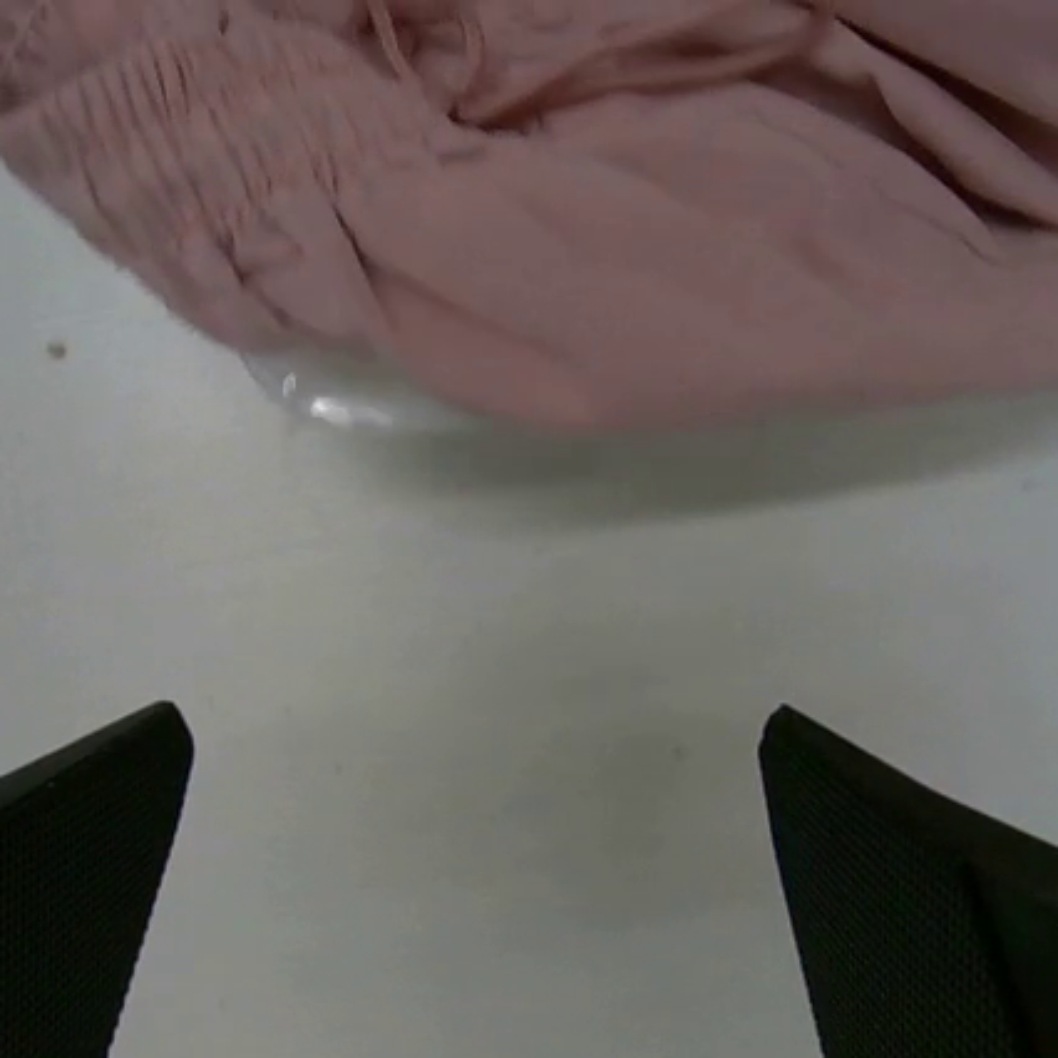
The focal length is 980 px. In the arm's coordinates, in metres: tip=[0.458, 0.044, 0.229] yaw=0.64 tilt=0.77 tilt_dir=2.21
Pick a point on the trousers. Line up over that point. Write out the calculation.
Trousers: pixel (661, 224)
Spot straight below the gripper: (492, 588)
Gap right in the image ≈ 0.041 m
Gap up in the image ≈ 0.099 m
Image right, in the arm's axes = (cos(yaw), sin(yaw)) = (cos(0.64), sin(0.64)) = (0.802, 0.597)
Image up, in the arm's axes = (-sin(yaw), cos(yaw)) = (-0.597, 0.802)
Move = gap right × image right + gap up × image up = 0.041 × (0.802, 0.597) + 0.099 × (-0.597, 0.802) = (-0.026, 0.104) m
Target = tip + move = (0.458, 0.044) + (-0.026, 0.104) = (0.432, 0.148) m
Distance to move = √((-0.026)² + 0.104²) = 0.107 m
Lined up to begin with (within 0.02 m)? 0.107 ≥ 0.02, so no
